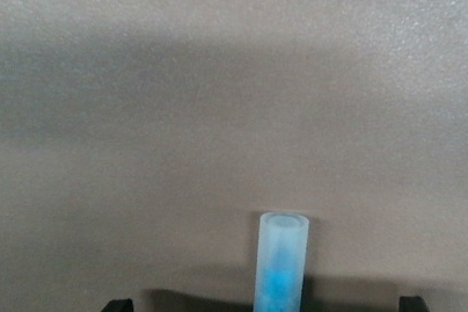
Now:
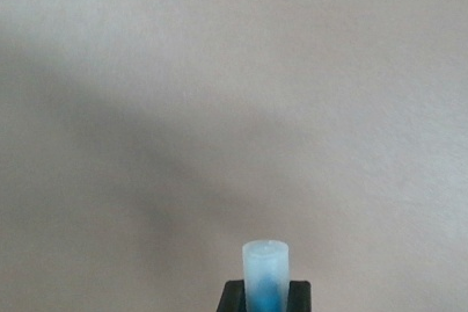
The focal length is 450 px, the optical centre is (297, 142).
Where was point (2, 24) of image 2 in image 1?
out of view
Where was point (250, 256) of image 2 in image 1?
moved
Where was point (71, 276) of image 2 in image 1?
[157, 238]
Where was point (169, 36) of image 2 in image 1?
out of view
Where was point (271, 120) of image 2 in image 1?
out of view
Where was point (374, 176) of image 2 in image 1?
out of view
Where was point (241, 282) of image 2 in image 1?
on the gripper
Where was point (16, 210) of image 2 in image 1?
out of view
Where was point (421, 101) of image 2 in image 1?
out of view
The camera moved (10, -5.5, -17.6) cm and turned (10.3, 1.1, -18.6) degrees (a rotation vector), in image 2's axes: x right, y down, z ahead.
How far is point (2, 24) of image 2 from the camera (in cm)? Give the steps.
Same point in image 1: out of view, so can't triangulate
Depth by eye ≈ 31.4 cm
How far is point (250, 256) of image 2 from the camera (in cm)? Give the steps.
Same point in image 1: it moved, so can't triangulate
Depth by eye ≈ 14.7 cm
